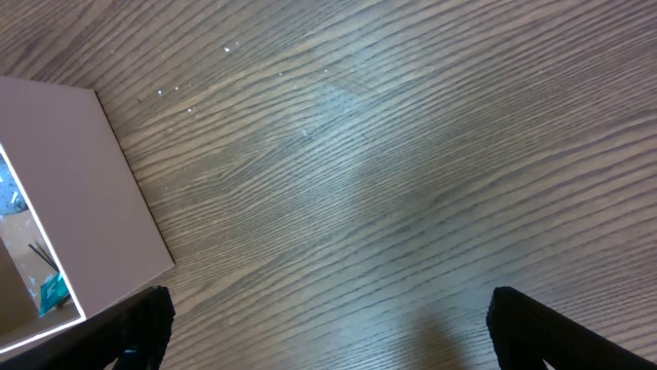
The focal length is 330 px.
Give the depth of the surface at x=329, y=148 relative to the camera. In inches, please. Leave out the unit. 11.2
Let me know whether the surface at x=356, y=44 is farther from the camera than 6 inches. Yes or no? yes
At what distance from the camera does the surface at x=373, y=141 appear, in inches? Leave out the unit. 10.9
Roughly how far is the surface at x=356, y=44 from the surface at x=373, y=141 in the actual scene, in inches? Leave out the unit. 3.1
Is the surface at x=346, y=308 nearer the camera than the surface at x=487, y=19, or is it the reverse? surface at x=487, y=19
Distance, the surface at x=346, y=308 to the surface at x=286, y=198, in inches? Leave out the unit. 4.5
How far back from the lens is the surface at x=286, y=198, in inches? Leave out the unit. 11.7
Not the pixel distance, the real one: how far is the surface at x=238, y=338 from the surface at x=329, y=148, in inches? Leave out the unit. 8.2
